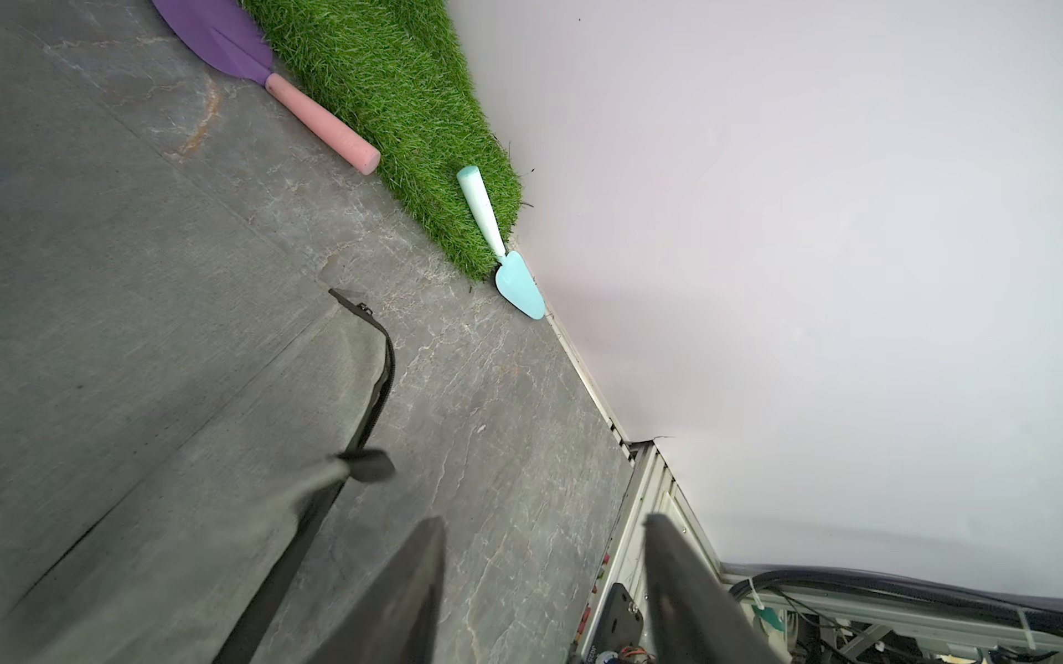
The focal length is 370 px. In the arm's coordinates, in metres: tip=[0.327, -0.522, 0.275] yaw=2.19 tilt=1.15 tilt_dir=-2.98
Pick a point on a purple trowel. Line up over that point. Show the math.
Purple trowel: at (212, 26)
Spot straight below the gripper: (274, 540)
Gap right in the image: about -0.152 m
Gap up in the image: about 0.349 m
Image right, in the arm's axes = (cos(yaw), sin(yaw)) = (cos(2.19), sin(2.19)) = (-0.580, 0.814)
Image up, in the arm's axes = (-sin(yaw), cos(yaw)) = (-0.814, -0.580)
Move = gap right * image right + gap up * image up = -0.152 * (-0.580, 0.814) + 0.349 * (-0.814, -0.580) = (-0.196, -0.326) m
Target = tip + move = (0.327, -0.522) + (-0.196, -0.326) = (0.131, -0.848) m
Length of the move = sqrt((-0.196)^2 + (-0.326)^2) = 0.380 m
Lined up before moving (within 0.02 m)? 0.380 >= 0.02, so no
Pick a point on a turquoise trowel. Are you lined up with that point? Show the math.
Turquoise trowel: at (515, 282)
Spot straight below the gripper: (274, 540)
Gap right in the image: about 0.189 m
Gap up in the image: about 0.277 m
Image right, in the arm's axes = (cos(yaw), sin(yaw)) = (cos(2.19), sin(2.19)) = (-0.580, 0.814)
Image up, in the arm's axes = (-sin(yaw), cos(yaw)) = (-0.814, -0.580)
Move = gap right * image right + gap up * image up = 0.189 * (-0.580, 0.814) + 0.277 * (-0.814, -0.580) = (-0.335, -0.007) m
Target = tip + move = (0.327, -0.522) + (-0.335, -0.007) = (-0.008, -0.529) m
Length of the move = sqrt((-0.335)^2 + (-0.007)^2) = 0.335 m
Lined up (within 0.02 m)? 0.335 >= 0.02, so no
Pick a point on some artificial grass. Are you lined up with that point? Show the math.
Artificial grass: at (374, 56)
Spot straight below the gripper: (274, 540)
Gap right in the image: about -0.044 m, after correcting for the viewing angle (in raw pixels, the point is right of the landing spot)
Gap up in the image: about 0.401 m
Image right, in the arm's axes = (cos(yaw), sin(yaw)) = (cos(2.19), sin(2.19)) = (-0.580, 0.814)
Image up, in the arm's axes = (-sin(yaw), cos(yaw)) = (-0.814, -0.580)
Move = gap right * image right + gap up * image up = -0.044 * (-0.580, 0.814) + 0.401 * (-0.814, -0.580) = (-0.301, -0.268) m
Target = tip + move = (0.327, -0.522) + (-0.301, -0.268) = (0.026, -0.790) m
Length of the move = sqrt((-0.301)^2 + (-0.268)^2) = 0.403 m
Lined up (within 0.02 m)? 0.403 >= 0.02, so no
